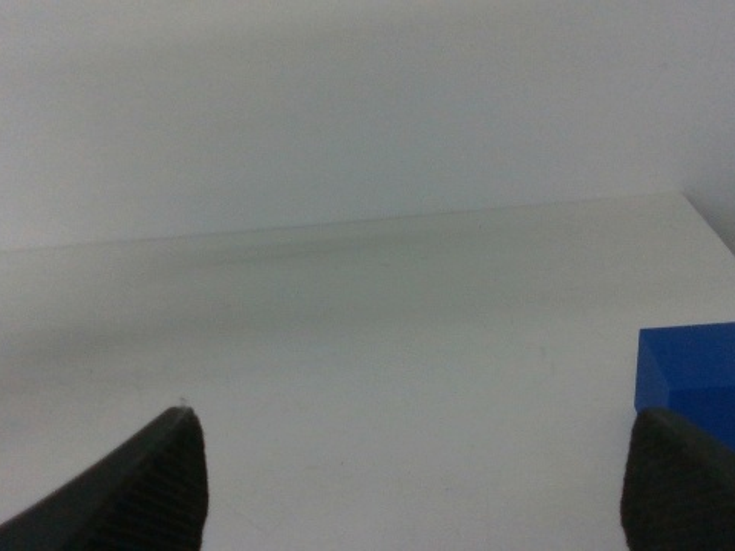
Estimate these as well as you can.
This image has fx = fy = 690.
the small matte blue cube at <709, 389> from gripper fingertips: 233 mm
